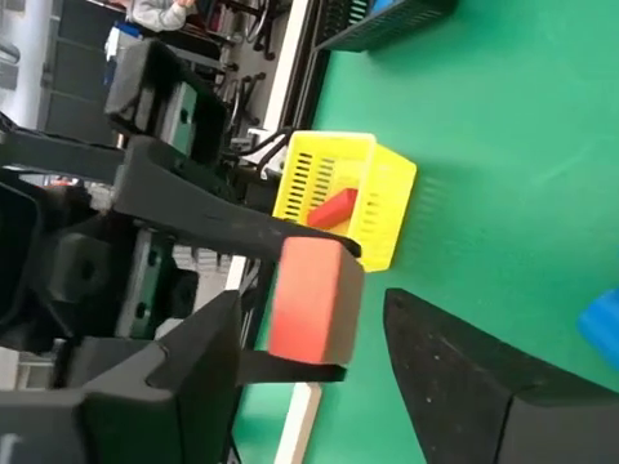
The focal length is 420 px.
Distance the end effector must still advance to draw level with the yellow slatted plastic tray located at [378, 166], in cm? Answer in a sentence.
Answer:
Measured along the approach axis, the fingertips are short of the yellow slatted plastic tray located at [378, 166] by 21.5 cm.
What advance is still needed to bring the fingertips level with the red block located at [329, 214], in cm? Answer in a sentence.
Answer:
The gripper's remaining advance to be level with the red block located at [329, 214] is 29.4 cm.
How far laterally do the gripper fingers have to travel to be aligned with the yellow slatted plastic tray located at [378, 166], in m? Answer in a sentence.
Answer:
To line the gripper up with the yellow slatted plastic tray located at [378, 166], it needs to move 0.070 m to the right.
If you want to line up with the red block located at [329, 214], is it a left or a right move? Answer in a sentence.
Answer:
The red block located at [329, 214] lies to the gripper's right.
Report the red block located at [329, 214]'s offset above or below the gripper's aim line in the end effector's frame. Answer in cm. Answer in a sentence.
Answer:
The up/down move of the end effector in its own frame that lines it up with the red block located at [329, 214] is 6.9 cm down.
